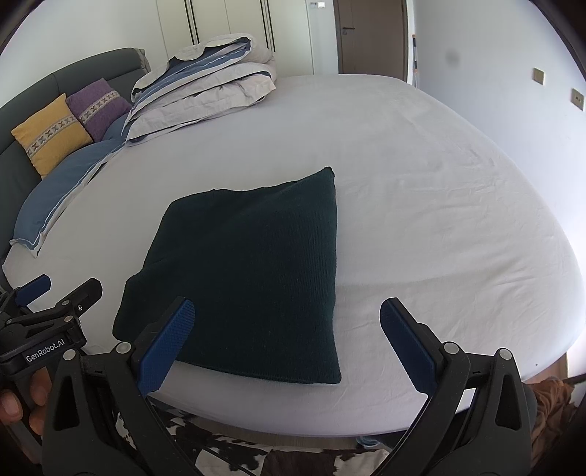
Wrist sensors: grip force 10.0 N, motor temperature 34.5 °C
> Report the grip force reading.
10.0 N
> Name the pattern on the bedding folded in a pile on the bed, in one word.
Stripes
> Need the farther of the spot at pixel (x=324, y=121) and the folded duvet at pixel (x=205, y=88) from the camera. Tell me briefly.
The folded duvet at pixel (x=205, y=88), I'd say.
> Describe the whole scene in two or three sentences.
A dark piece of fabric lies spread on a bed with a pale sheet, with black gripper jaws in the foreground. Pillows, cushions and folded bedding are gathered on the left near a dark headboard. White walls, pale cupboard doors and a brown door are in the background.
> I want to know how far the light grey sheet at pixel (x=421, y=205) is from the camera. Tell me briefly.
Approximately 349 mm.
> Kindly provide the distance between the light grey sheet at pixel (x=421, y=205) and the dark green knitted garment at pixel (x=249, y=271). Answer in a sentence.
It's about 307 mm.
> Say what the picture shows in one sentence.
A hand-held gripper is held over a bed where a dark piece of fabric is laid out on a pale sheet.
